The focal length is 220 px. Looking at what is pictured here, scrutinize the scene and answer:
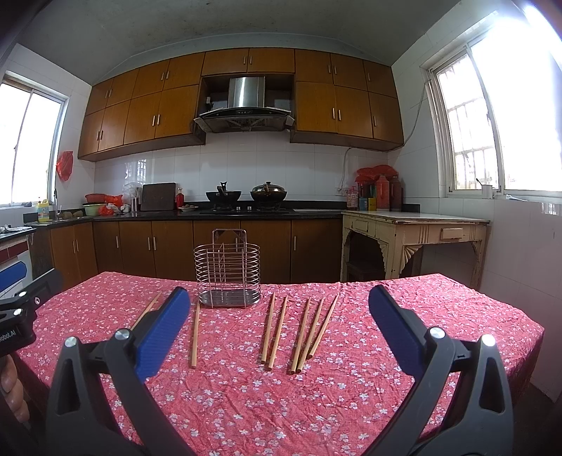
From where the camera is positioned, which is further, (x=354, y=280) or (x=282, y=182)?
(x=282, y=182)

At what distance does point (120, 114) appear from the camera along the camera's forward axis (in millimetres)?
1540

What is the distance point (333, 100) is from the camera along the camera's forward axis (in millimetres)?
1676

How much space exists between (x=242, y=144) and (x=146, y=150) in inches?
43.02

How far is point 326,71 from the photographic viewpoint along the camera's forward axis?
5.350 feet

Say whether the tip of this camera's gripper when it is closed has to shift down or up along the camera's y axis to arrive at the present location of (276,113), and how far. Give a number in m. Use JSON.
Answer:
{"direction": "up", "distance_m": 0.993}

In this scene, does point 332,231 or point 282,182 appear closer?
point 332,231

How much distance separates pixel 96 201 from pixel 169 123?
3.926ft

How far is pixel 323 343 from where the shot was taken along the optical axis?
32.3 centimetres

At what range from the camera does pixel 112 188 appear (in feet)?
6.483

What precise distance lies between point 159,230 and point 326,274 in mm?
1374

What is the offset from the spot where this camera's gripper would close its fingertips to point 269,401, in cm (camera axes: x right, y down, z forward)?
(-1.3, 17.2, 6.9)

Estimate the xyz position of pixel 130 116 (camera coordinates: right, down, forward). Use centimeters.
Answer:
(-150.5, -112.8, 155.7)

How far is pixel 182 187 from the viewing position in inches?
80.32

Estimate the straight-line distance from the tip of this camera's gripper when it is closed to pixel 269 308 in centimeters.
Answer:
35.2

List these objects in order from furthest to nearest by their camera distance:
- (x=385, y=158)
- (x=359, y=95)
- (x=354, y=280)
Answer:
(x=385, y=158) > (x=359, y=95) > (x=354, y=280)

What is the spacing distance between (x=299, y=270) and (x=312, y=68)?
6.072ft

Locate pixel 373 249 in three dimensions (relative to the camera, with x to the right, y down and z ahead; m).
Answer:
(0.742, 0.162, 1.608)

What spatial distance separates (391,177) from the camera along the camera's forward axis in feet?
6.120

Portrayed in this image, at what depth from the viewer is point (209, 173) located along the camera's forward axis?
204.4 cm

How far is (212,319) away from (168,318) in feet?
1.133

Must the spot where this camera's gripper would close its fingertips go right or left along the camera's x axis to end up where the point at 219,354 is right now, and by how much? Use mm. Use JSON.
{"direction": "left", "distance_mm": 96}

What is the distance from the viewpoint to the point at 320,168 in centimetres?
211.1

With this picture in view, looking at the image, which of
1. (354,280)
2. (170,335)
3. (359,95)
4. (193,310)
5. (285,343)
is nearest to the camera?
(170,335)

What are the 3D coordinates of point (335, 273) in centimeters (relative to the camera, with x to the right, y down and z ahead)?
(44.4, 35.7, 167.0)

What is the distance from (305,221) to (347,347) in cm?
131.5

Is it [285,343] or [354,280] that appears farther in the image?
[354,280]
